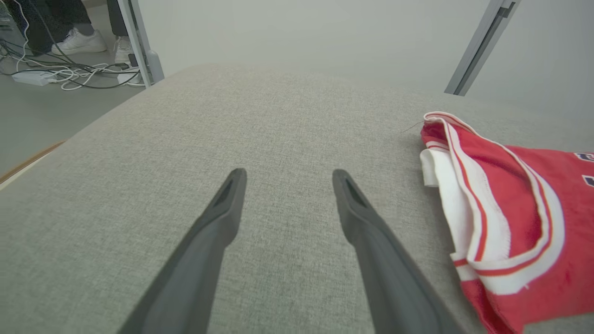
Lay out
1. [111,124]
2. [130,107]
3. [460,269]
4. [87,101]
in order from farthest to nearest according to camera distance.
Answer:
[87,101] > [130,107] > [111,124] > [460,269]

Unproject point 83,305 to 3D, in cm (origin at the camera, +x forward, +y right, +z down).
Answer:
(13.0, -13.0, 8.9)

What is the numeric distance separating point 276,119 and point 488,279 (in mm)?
230

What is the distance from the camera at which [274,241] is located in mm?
161

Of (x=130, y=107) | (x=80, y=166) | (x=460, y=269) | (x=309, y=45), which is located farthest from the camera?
(x=309, y=45)

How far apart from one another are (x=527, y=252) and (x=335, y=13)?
66.4 centimetres

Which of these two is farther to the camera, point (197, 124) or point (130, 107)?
point (130, 107)

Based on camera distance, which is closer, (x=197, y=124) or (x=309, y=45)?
(x=197, y=124)

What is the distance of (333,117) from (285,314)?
0.22m

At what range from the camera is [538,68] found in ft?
1.93

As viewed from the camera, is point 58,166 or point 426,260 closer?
point 426,260

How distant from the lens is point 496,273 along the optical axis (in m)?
0.12

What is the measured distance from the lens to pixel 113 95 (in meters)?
1.14

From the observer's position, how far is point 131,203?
0.18 meters

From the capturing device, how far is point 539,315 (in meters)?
0.12

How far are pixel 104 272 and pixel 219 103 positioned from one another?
0.714 feet

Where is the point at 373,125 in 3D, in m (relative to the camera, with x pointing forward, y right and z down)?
(0.276, 0.092, -0.040)

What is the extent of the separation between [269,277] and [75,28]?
188.5cm

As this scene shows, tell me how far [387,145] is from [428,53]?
0.54 meters

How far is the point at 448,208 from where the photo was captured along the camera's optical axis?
16.2cm

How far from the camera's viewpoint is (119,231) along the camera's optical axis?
163 millimetres

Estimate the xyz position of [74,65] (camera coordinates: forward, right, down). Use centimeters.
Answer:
(124.9, -128.0, -53.6)

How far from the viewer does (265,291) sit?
0.14m
